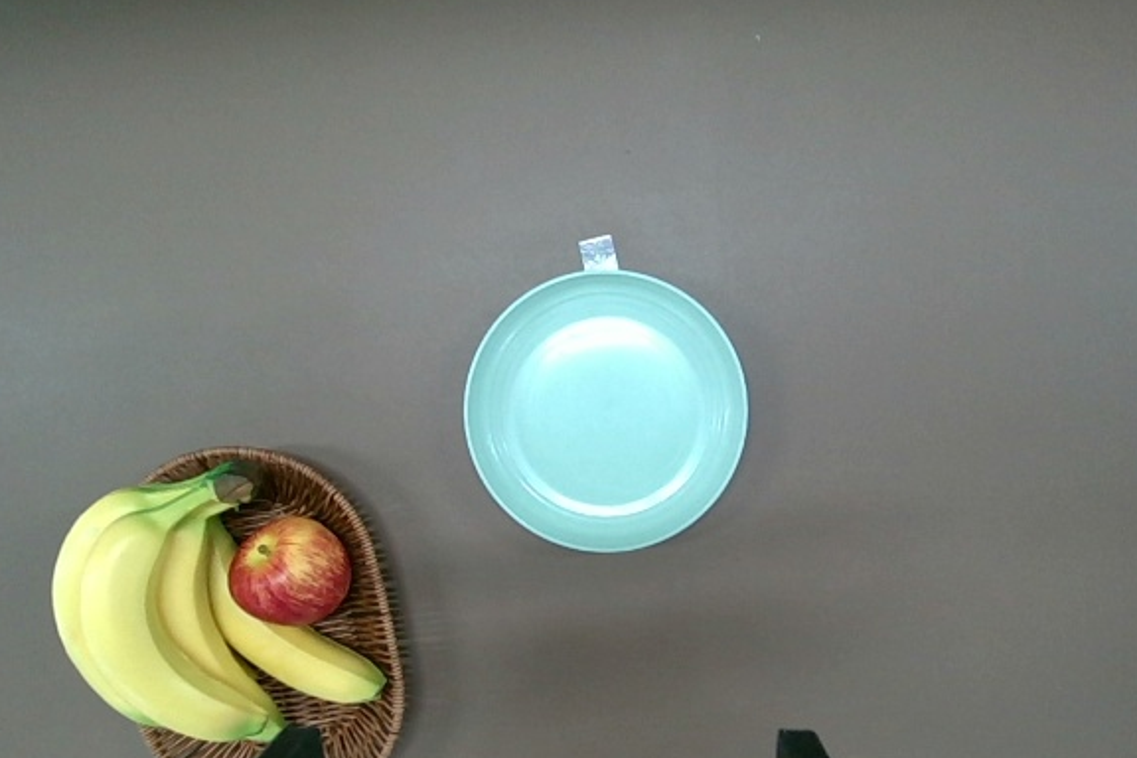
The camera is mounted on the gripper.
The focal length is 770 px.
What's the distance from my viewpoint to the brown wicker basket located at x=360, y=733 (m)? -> 0.570
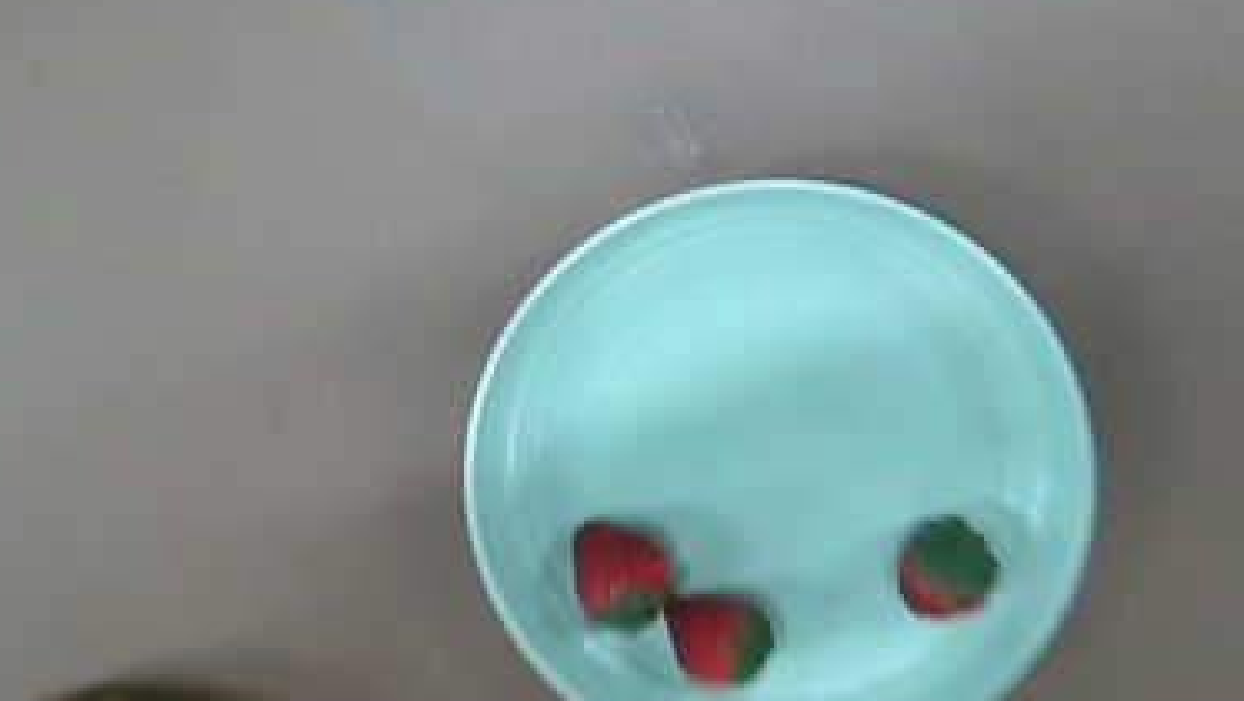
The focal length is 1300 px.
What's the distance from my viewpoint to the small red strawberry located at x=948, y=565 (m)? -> 0.405
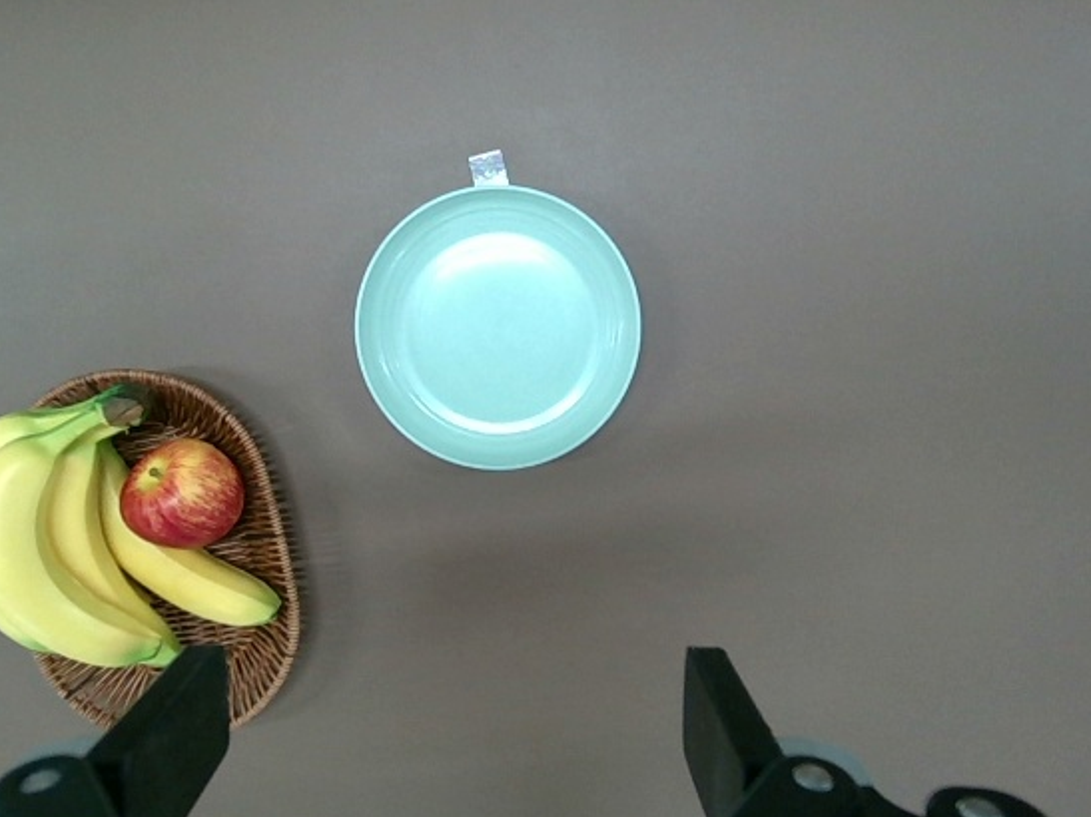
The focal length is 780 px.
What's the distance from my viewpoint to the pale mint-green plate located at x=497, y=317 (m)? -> 0.551
